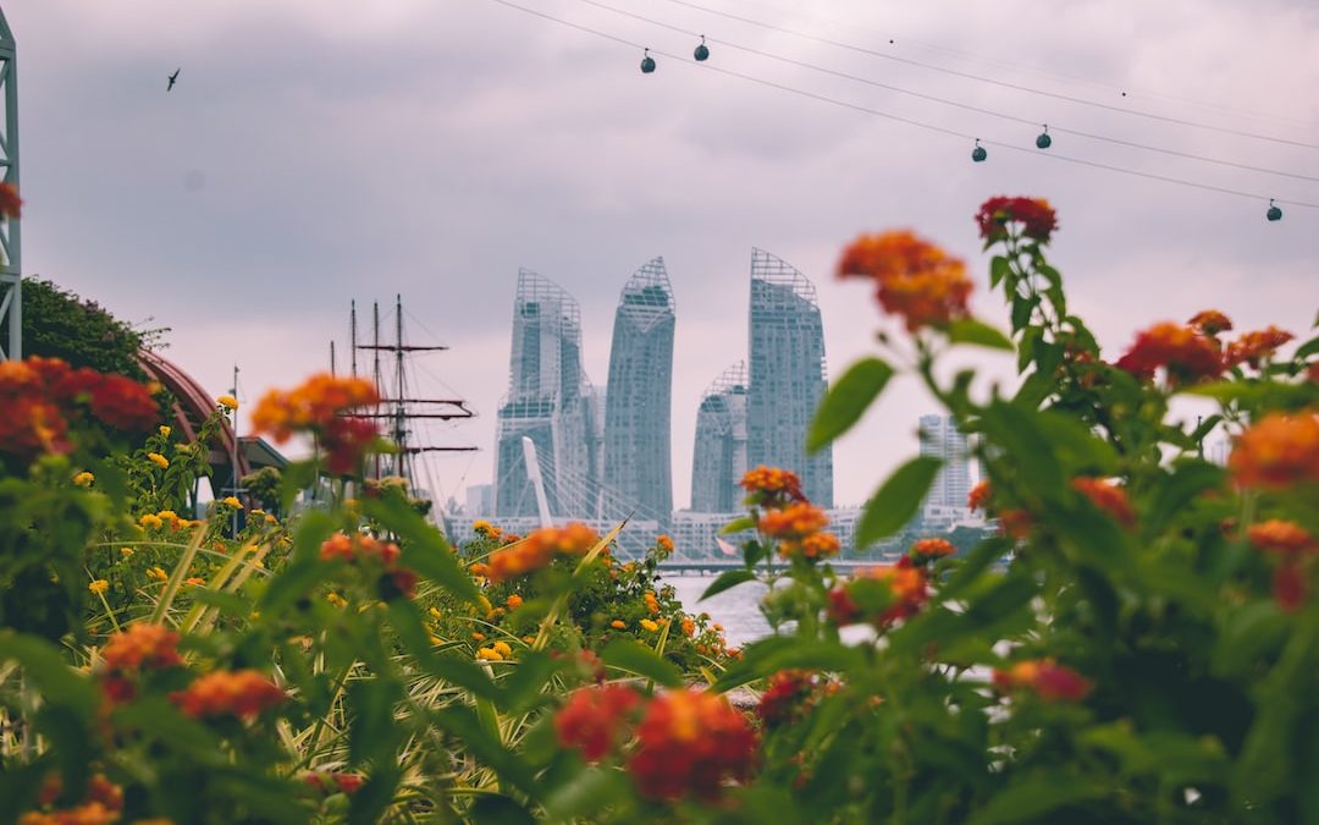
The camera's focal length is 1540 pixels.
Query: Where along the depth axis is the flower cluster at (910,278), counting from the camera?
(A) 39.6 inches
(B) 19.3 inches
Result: B
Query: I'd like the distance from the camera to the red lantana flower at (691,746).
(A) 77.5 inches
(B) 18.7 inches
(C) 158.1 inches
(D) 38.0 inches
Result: B
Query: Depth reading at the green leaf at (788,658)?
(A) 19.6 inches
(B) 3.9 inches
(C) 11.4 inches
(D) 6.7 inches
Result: A
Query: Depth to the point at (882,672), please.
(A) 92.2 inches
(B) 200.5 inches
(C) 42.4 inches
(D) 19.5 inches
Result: D
